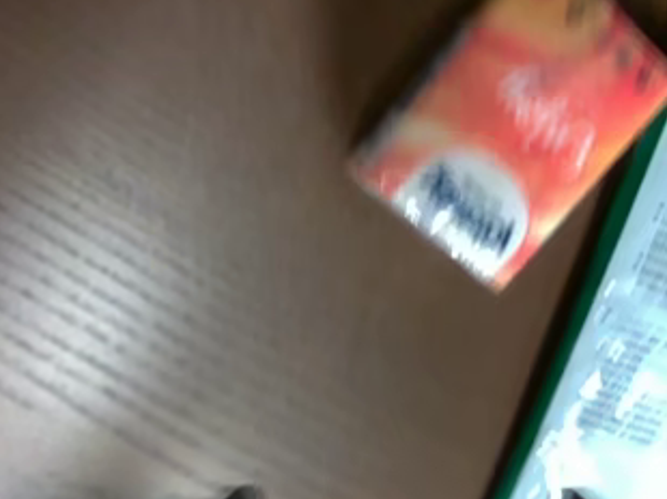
the red packet at <551, 84> length estimate (inches)	3.0
gripper opening for the red packet at <551, 84> (inches)	2.0
the red packet at <551, 84> distance from lens (inches)	7.0
